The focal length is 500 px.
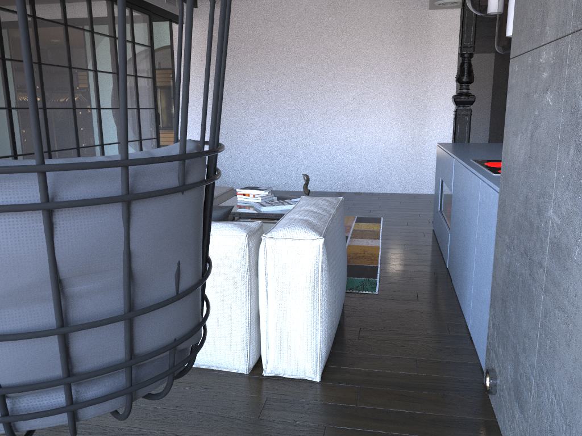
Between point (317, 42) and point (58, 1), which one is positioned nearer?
point (58, 1)

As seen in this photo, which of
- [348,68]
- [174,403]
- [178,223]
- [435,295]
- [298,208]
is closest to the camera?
[178,223]

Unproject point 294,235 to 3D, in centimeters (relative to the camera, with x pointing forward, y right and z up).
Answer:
(210, 1, -6)

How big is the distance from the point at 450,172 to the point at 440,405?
6.90ft

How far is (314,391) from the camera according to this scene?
6.97 ft

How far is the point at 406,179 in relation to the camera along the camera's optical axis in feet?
23.1

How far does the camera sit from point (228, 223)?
2.27 metres

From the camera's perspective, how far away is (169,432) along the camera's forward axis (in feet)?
6.11

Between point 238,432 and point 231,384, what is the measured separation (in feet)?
1.13

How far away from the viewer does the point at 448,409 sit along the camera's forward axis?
1.99 m

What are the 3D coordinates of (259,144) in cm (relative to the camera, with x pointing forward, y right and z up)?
(735, -46, 112)

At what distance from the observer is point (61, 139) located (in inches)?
182

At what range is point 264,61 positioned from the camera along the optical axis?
7077 mm

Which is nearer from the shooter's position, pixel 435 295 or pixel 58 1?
pixel 435 295

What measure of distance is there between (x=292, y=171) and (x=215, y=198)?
260 centimetres

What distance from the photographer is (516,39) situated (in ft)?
5.91

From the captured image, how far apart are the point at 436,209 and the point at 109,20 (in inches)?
154

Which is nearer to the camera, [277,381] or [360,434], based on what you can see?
[360,434]

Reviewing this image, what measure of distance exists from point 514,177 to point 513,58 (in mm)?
449

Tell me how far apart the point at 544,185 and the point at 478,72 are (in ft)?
38.4

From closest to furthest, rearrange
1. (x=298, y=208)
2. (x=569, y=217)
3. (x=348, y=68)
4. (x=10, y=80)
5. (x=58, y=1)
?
(x=569, y=217), (x=298, y=208), (x=10, y=80), (x=58, y=1), (x=348, y=68)

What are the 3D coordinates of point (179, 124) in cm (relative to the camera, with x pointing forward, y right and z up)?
(751, -166, 145)

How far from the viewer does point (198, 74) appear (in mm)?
7298
